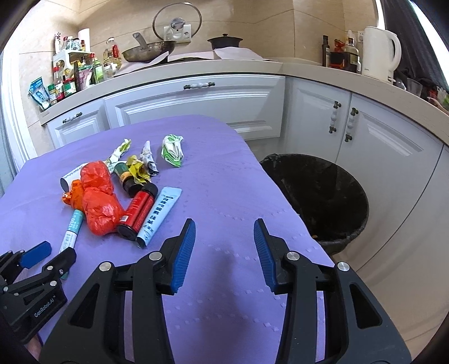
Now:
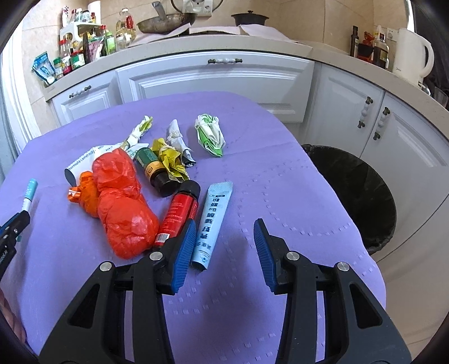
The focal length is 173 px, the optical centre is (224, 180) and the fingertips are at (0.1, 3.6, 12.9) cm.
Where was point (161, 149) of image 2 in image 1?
[132, 163]
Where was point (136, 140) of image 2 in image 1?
[117, 158]
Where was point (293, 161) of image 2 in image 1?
[239, 164]
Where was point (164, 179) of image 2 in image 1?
[131, 183]
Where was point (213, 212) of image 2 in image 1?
[161, 207]
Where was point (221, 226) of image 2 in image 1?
[166, 216]
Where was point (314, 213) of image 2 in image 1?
[248, 204]
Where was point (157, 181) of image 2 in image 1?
[126, 185]
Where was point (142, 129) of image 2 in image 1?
[122, 149]
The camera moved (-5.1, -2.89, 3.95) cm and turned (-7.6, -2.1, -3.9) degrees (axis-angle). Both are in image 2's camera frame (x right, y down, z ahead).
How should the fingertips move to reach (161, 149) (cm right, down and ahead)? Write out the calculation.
Same point in image 1: (132, 163)
Lens distortion: too large to triangulate
Depth ≈ 18.4 cm
Right of the camera ≈ -7.2 cm
Down from the camera ≈ -3.6 cm
From the fingertips = (right, down, depth) − fingertips = (-7.2, -3.6, 18.4) − (0.1, 3.6, 12.9) = (-7.3, -7.2, 5.5) cm
If I closed now, would that point be between the fingertips? no
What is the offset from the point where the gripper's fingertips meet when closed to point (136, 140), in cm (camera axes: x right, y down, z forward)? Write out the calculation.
Same point in image 1: (117, 158)
Lens distortion: too large to triangulate
Depth ≈ 22.7 cm
Right of the camera ≈ -13.1 cm
Down from the camera ≈ -6.0 cm
From the fingertips = (right, down, depth) − fingertips = (-13.1, -6.0, 22.7) − (0.1, 3.6, 12.9) = (-13.2, -9.6, 9.8) cm
If I closed now, would that point be between the fingertips? no
